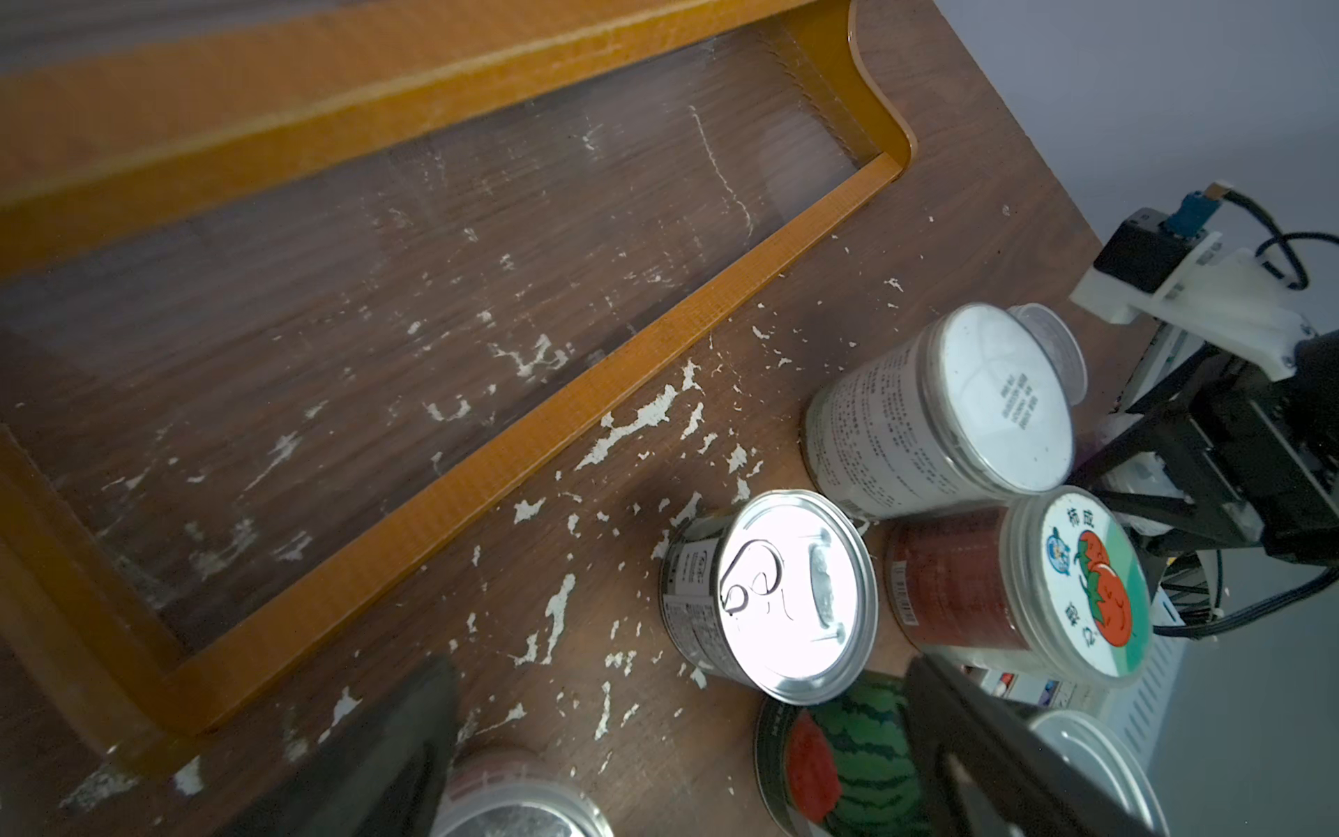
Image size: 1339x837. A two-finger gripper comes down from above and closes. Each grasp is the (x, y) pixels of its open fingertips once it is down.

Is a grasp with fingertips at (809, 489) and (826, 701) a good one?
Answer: No

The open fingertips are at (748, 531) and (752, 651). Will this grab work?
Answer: No

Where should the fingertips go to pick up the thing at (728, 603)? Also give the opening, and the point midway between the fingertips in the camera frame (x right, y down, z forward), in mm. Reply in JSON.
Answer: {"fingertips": [[746, 485], [756, 707]], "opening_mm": 87, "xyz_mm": [33, 73, 209]}

